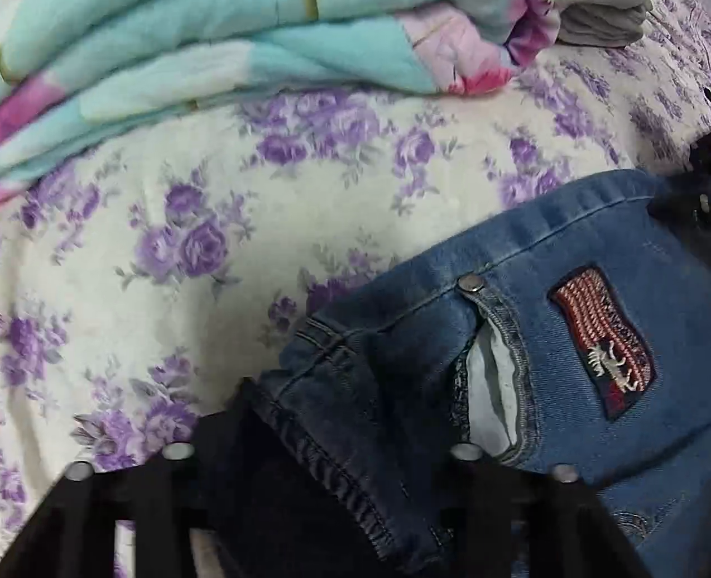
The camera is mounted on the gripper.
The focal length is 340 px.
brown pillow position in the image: not found
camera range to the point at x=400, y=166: 14cm
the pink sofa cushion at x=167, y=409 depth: not in this picture
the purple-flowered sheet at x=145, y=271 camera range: 12cm
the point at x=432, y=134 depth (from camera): 15cm
